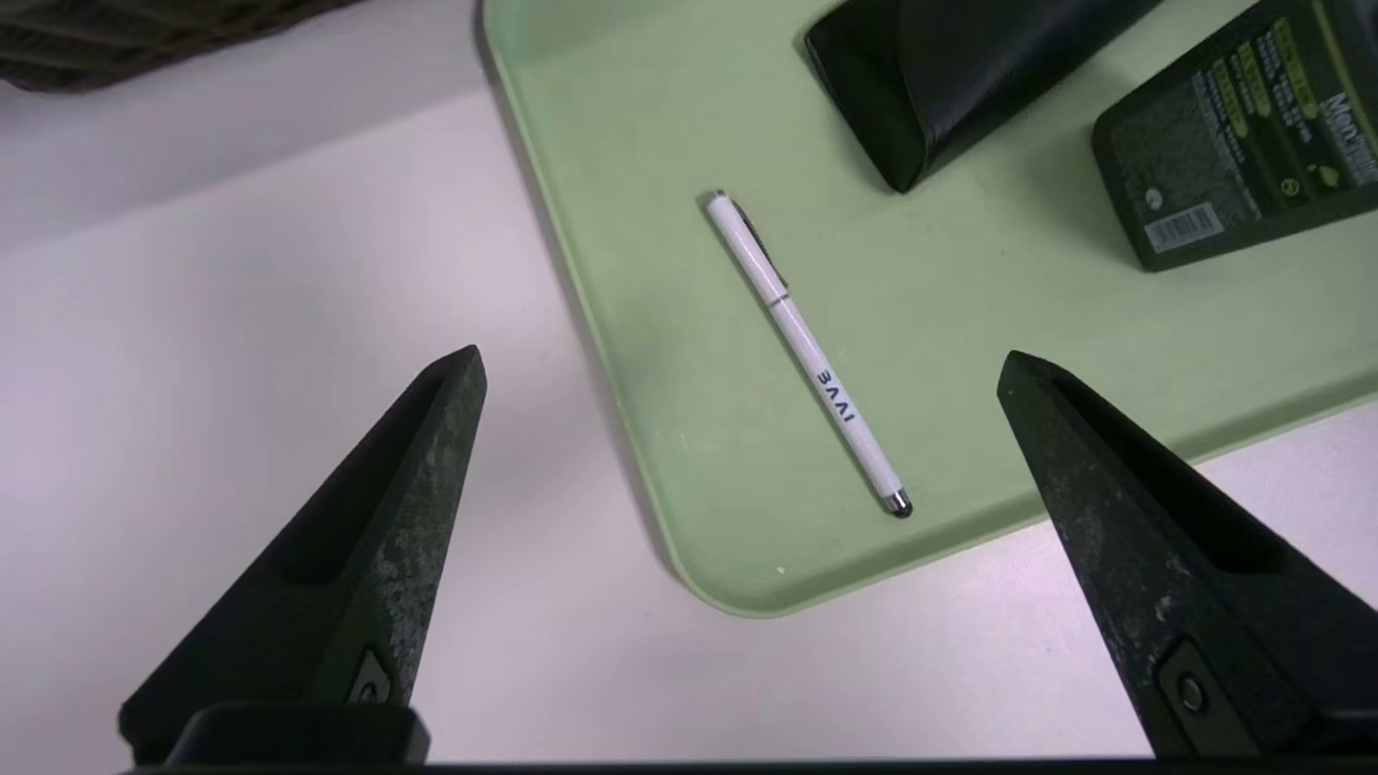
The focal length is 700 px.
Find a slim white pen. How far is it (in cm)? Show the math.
Position in the image: (805, 349)
Edges: (713, 194), (908, 516)
Size in the image = √((908 − 713)² + (516 − 194)²) = 376 px
Physical size ≈ 13.8 cm
Distance from the camera = focal length × physical size / size in the image = 700 × 13.8 / 376 = 25.7 cm
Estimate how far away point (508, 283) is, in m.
0.265
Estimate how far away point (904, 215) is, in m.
0.264
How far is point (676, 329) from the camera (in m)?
0.263
